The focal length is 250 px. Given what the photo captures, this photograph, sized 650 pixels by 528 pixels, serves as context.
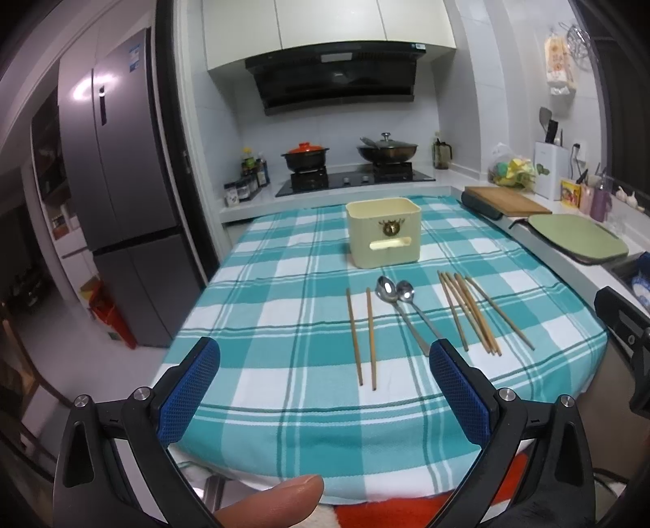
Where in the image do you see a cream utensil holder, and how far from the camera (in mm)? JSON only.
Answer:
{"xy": [383, 232], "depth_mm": 521}

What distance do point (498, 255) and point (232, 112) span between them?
1.473 meters

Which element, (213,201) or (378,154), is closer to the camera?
(213,201)

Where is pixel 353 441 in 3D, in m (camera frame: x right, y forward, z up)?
(0.035, 0.237, -0.197)

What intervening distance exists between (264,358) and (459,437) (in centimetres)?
30.4

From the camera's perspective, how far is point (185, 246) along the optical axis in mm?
1034

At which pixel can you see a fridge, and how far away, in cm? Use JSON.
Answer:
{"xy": [118, 182], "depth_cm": 86.7}

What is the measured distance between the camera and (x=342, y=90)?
3.724 feet

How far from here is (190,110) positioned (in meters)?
0.749

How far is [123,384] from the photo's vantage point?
3.713 feet

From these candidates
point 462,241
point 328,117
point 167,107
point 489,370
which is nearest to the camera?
point 489,370

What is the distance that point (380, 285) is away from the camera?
46.9 centimetres

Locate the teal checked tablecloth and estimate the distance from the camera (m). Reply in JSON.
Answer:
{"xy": [284, 325], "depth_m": 0.437}

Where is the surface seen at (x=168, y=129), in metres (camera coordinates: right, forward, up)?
(-0.618, 0.749, 0.557)

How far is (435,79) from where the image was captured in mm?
1115

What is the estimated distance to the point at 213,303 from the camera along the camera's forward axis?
52.5cm

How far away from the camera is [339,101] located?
120.8cm

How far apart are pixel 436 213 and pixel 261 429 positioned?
84.4 cm

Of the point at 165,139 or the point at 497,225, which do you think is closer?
the point at 497,225

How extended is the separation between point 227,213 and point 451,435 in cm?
107.4
